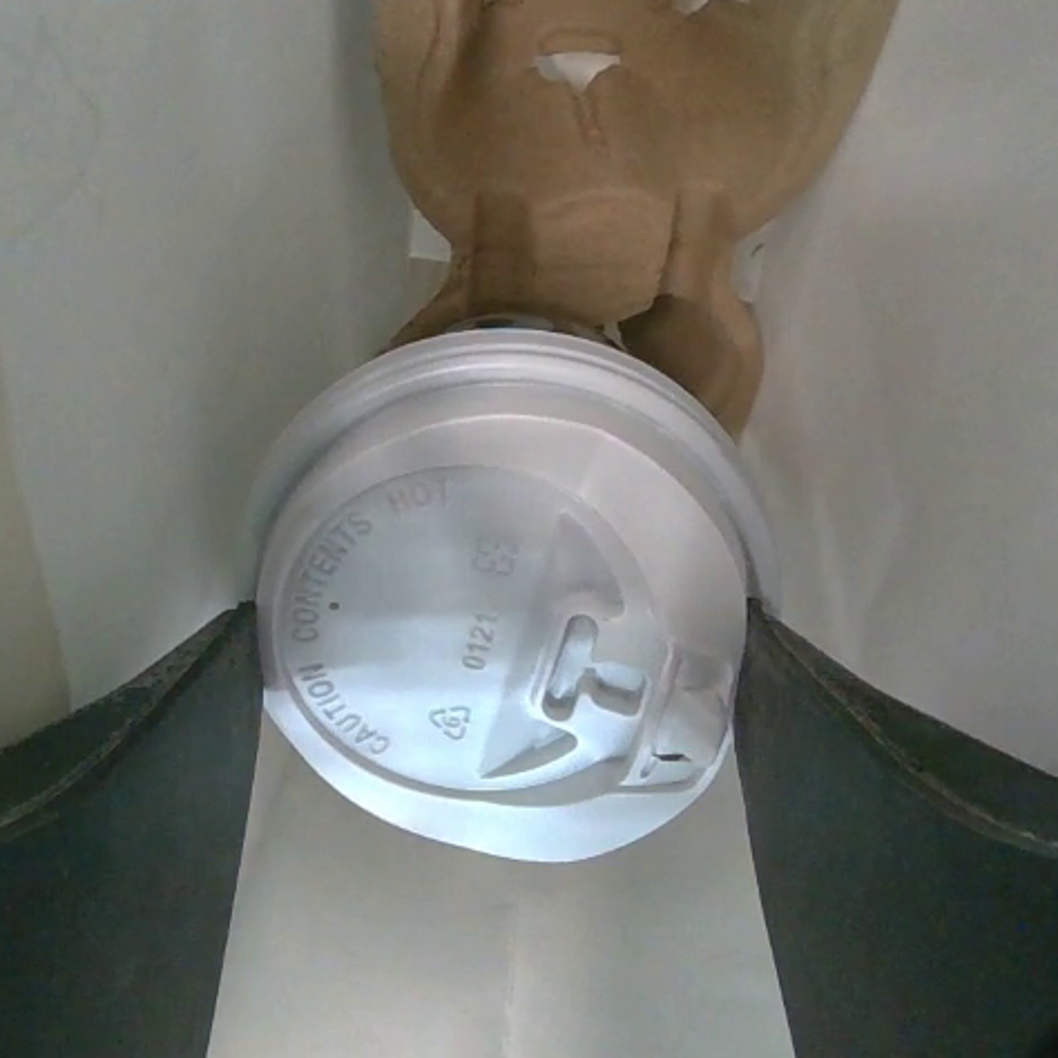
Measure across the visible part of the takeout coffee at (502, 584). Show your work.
Physical size ≈ 8.2 cm
Edges: (440, 840), (563, 335)
Size in pixels = sqrt((563 - 440)^2 + (840 - 335)^2) = 520 px
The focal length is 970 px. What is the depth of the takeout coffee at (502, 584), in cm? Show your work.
Distance = focal length * physical size / size in pixels = 970 * 8.2 / 520 = 15.3 cm
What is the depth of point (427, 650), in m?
0.146
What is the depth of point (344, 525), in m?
0.139
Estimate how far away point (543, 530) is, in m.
0.139
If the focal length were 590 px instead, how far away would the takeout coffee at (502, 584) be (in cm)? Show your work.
Distance = focal length * physical size / size in pixels = 590 * 8.2 / 520 = 9.3 cm
